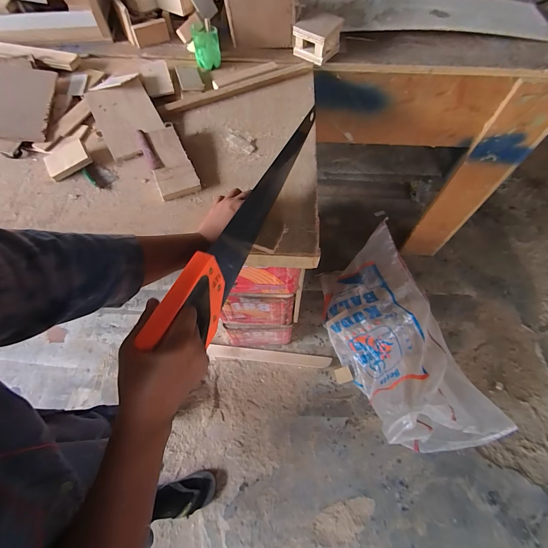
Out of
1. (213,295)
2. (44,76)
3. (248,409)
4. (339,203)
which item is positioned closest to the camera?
(213,295)

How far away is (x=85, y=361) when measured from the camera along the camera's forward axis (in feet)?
3.729

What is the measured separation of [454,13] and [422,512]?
4.555 ft

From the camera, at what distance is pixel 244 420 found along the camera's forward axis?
41.62 inches

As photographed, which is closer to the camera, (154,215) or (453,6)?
(154,215)

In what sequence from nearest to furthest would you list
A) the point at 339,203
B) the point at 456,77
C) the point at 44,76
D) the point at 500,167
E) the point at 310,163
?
1. the point at 310,163
2. the point at 44,76
3. the point at 456,77
4. the point at 500,167
5. the point at 339,203

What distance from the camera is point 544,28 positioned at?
0.724m

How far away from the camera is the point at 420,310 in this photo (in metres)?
1.049

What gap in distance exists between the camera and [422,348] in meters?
0.944

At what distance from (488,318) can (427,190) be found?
0.700 metres

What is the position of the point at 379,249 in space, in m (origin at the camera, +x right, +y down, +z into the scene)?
(0.421, -0.098, 1.145)

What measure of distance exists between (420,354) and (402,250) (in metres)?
0.543

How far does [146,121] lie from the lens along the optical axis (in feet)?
1.846

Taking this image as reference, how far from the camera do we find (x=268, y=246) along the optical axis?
1.479 ft

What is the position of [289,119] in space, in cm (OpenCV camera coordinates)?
(3.2, -32.0, 59.7)

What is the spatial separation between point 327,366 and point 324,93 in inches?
35.67

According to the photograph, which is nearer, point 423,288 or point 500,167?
point 500,167

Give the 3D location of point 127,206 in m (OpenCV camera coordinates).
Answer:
(-0.254, -0.117, 0.500)

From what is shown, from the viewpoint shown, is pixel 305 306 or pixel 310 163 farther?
pixel 305 306

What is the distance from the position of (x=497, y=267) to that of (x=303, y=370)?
99.4cm

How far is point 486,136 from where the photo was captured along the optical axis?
80.2 centimetres

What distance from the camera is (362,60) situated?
2.273 ft

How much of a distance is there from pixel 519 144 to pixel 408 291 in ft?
1.761
